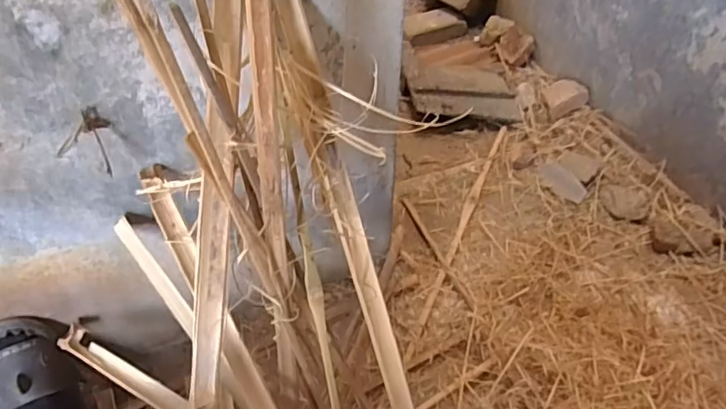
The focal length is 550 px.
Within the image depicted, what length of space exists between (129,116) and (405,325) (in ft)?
2.14

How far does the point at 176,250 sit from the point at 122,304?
0.873 ft

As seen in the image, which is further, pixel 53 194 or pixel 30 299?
pixel 30 299

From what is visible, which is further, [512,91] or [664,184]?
[512,91]

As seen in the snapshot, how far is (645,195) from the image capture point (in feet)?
4.19

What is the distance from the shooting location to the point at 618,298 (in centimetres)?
112.2

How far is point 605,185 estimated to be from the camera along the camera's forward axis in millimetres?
1301

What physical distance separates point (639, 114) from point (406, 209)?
0.58 m

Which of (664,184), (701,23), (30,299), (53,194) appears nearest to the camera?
(53,194)

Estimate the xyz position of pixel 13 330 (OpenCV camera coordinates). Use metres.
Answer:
(-0.564, 0.203, 0.845)

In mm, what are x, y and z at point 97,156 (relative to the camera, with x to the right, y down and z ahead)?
(-353, -64, 710)

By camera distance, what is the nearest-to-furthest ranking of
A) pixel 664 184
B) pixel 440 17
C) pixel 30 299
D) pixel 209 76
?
pixel 209 76, pixel 30 299, pixel 664 184, pixel 440 17

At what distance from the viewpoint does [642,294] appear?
112.6cm

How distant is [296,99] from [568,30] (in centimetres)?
107.8

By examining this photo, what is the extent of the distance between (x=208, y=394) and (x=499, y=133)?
1.02 m

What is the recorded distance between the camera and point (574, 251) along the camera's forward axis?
118.1 cm

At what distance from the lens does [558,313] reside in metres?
1.08

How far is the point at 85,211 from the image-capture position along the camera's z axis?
30.23 inches

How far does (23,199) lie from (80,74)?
0.694ft

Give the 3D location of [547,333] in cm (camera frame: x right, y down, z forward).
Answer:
(31.1, 21.9, 96.1)

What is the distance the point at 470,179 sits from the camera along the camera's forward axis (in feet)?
4.39

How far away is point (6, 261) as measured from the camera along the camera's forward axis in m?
0.77
